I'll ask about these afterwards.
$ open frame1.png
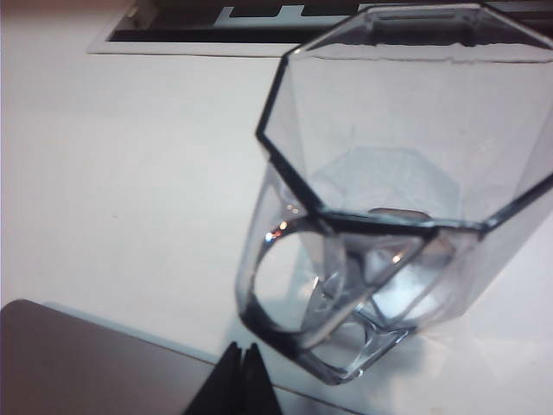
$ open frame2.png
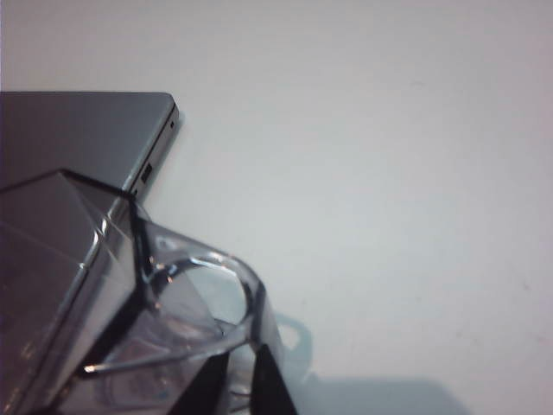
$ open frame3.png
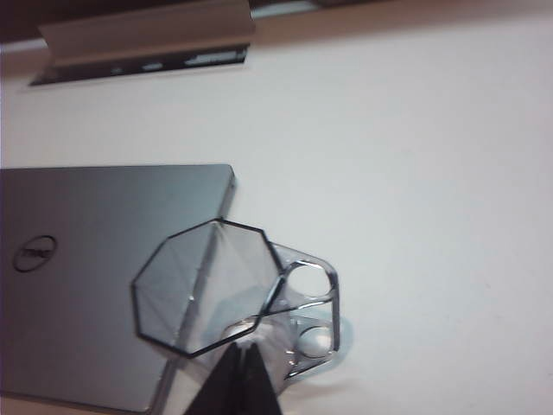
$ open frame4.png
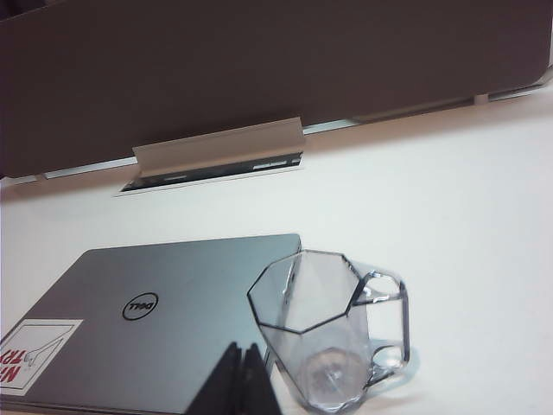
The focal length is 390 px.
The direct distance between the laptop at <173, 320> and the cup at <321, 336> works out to 208 millimetres.
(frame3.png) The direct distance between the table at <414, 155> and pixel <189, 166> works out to 220 millimetres.
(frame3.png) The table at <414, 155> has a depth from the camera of 375 millimetres.
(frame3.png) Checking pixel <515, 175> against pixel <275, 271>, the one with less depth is pixel <275, 271>.
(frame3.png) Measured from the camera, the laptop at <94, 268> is 332 millimetres away.
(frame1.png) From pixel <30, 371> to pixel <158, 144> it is 147 millimetres.
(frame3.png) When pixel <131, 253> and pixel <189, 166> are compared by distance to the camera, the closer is pixel <131, 253>.
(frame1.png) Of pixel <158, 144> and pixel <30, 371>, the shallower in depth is pixel <30, 371>.
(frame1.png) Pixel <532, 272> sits 168 millimetres from the camera.
